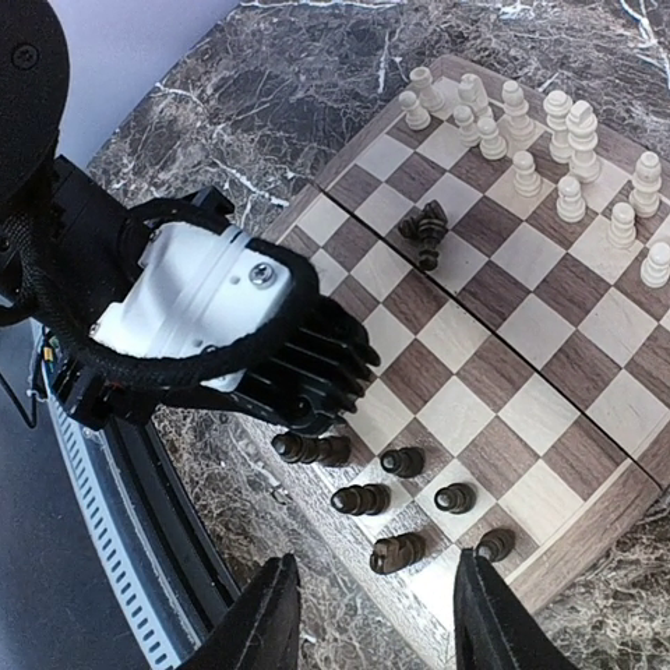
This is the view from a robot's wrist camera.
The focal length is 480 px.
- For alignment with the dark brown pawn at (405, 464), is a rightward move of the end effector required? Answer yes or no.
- Yes
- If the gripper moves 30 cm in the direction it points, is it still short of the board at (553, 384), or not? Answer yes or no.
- No
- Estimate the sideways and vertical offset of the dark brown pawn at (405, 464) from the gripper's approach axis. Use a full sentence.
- Aligning the claw with the dark brown pawn at (405, 464) in the gripper's frame takes 1.3 cm right and 6.2 cm down.
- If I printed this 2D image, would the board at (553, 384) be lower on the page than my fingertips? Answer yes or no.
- No.
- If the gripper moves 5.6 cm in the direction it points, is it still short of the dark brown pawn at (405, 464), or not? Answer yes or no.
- Yes
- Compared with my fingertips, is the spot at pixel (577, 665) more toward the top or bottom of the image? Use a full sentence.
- The spot at pixel (577, 665) is closer to the bottom edge than the fingertips.
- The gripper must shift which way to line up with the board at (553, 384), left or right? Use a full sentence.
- To grasp the board at (553, 384), the jaws have to slide right.
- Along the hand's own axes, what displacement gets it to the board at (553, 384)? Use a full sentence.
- Measured from the fingertips in the gripper's own frame, the board at (553, 384) lies 8.5 cm right, 2.9 cm down and 12.7 cm forward.
